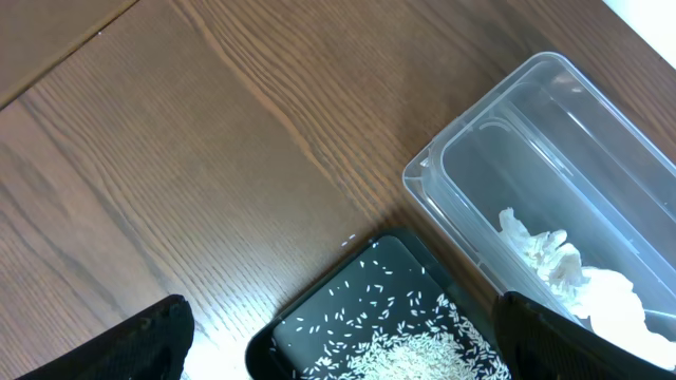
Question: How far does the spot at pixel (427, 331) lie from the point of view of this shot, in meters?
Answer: About 0.332 meters

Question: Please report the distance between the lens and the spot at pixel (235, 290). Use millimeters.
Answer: About 343 millimeters

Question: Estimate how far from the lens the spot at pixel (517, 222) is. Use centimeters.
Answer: About 32.1 centimeters

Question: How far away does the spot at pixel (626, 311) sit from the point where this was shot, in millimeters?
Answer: About 294 millimeters

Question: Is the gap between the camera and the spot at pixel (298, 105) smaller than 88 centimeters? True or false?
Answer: True

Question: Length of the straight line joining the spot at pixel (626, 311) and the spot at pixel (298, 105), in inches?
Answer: About 14.2 inches

